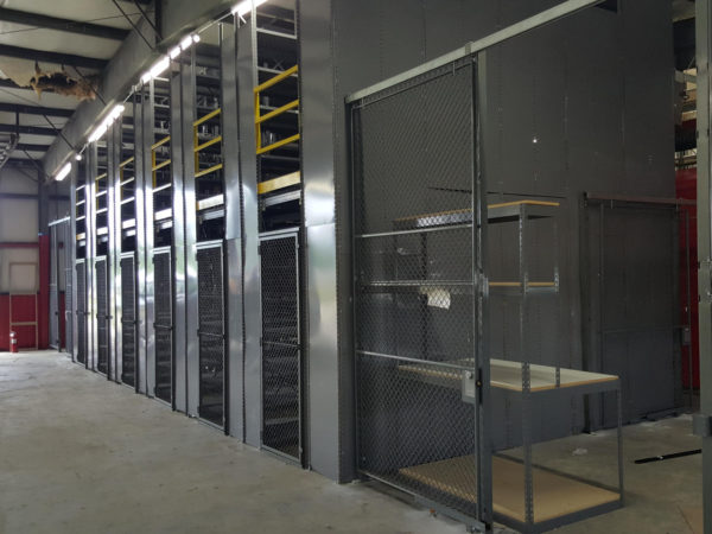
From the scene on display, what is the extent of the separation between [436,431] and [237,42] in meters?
4.56

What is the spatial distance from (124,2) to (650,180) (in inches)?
282

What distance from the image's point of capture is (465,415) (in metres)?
5.48

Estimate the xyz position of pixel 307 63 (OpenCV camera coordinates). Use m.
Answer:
(-0.42, -1.79, 5.42)

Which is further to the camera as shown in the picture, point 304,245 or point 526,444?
point 304,245

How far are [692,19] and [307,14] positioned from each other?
20.5 feet

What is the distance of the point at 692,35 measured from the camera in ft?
28.0

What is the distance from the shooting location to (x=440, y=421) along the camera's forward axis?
212 inches

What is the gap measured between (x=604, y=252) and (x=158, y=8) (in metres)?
6.17

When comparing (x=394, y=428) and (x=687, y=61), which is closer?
(x=394, y=428)

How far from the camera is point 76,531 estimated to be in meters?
4.29

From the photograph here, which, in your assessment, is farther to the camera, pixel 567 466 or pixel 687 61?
pixel 687 61

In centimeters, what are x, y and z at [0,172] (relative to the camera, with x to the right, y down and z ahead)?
(-959, -254, 1658)

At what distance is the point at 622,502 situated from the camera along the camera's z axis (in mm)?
4441

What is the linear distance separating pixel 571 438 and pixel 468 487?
2.30 meters

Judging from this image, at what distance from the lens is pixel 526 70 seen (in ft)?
20.9

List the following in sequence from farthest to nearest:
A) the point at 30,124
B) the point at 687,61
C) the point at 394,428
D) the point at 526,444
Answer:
the point at 30,124, the point at 687,61, the point at 394,428, the point at 526,444

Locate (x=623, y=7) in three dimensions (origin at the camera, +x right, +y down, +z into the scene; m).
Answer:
(3.16, -3.06, 7.26)

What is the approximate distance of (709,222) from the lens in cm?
261

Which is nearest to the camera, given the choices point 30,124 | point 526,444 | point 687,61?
point 526,444

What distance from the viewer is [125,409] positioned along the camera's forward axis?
27.5ft

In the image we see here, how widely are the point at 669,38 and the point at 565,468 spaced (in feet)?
18.2

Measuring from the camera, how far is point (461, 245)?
18.2 ft
